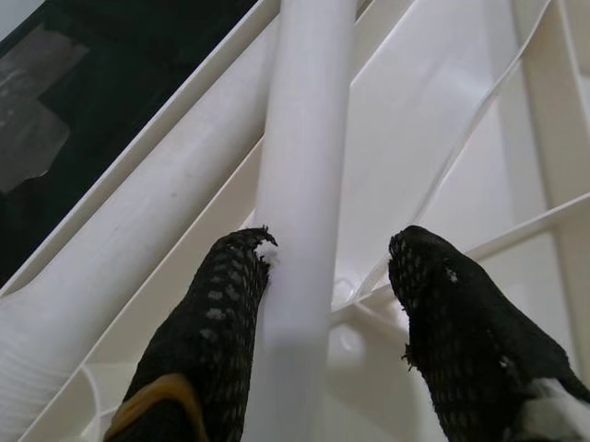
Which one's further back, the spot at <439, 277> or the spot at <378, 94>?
The spot at <378, 94>.
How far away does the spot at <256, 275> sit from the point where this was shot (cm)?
Around 8.5 centimeters.
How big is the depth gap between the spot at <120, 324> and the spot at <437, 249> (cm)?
Around 7.0 centimeters.
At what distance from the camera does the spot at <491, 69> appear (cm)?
Around 19.8 centimeters.
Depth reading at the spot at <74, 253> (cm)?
Around 14.5 centimeters.
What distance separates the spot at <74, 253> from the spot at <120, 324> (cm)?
Around 3.3 centimeters.
